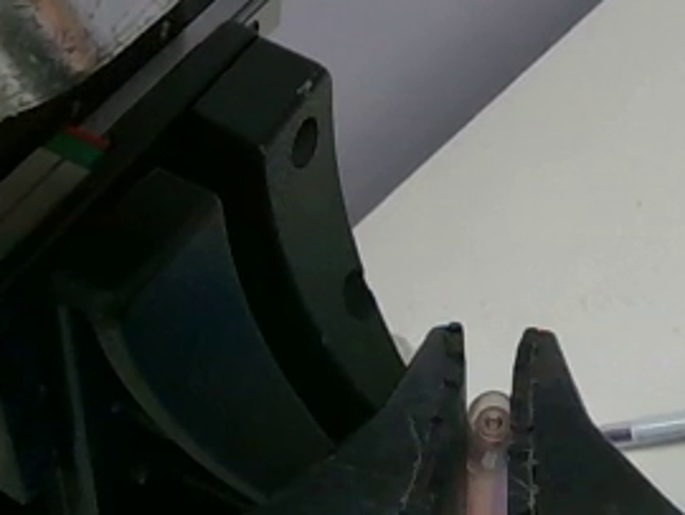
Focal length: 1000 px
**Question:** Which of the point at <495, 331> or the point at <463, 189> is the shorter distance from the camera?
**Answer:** point at <495, 331>

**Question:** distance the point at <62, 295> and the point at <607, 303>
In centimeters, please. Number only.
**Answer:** 34.7

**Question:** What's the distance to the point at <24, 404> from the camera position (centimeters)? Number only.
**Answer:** 13.4

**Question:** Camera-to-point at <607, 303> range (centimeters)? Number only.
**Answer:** 43.6

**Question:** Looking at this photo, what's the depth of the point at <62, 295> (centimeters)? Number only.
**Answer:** 12.4

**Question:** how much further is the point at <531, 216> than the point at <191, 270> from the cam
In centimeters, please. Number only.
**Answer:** 37.2

